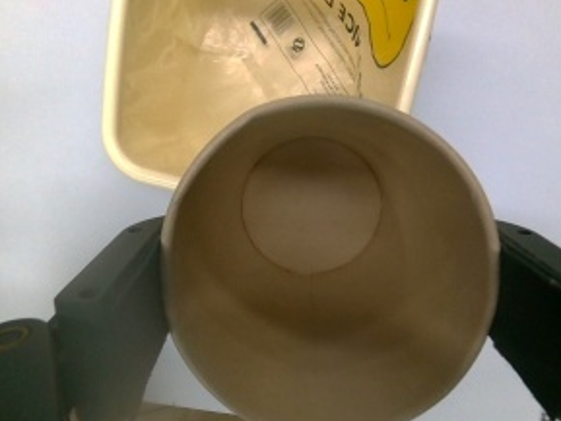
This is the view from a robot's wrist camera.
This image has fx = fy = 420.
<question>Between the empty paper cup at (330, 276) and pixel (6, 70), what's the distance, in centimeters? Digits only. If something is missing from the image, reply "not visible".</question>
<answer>34.5</answer>
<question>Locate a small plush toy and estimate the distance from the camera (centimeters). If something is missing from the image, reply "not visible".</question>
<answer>not visible</answer>
